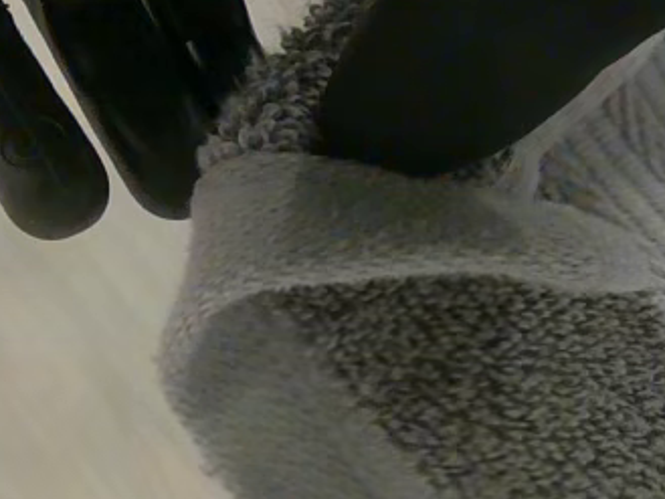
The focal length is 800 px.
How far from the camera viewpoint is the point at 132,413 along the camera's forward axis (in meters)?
0.54

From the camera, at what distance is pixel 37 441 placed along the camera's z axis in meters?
0.53

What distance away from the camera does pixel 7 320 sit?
529 mm

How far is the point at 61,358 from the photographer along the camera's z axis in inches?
21.07

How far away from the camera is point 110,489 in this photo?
1.763 ft

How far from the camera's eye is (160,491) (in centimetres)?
54.5
